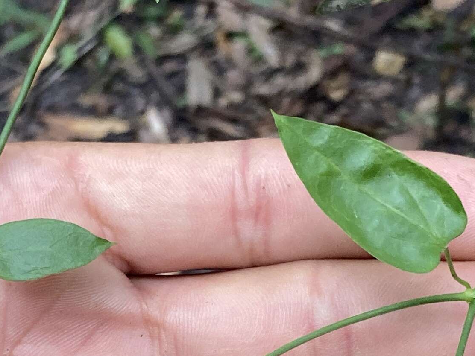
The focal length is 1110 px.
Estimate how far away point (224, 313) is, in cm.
21.1
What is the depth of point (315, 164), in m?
0.17
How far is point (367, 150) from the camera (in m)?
0.17
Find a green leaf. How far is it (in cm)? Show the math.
Position in the image: (375, 194)
Endpoints: (273, 113), (447, 244)
Apparent size = √((447 - 273)² + (244 - 113)²) = 218 px
Physical size ≈ 3.4 cm
Distance from the camera = focal length × physical size / apparent size = 1110 × 3.4 / 218 = 17.3 cm
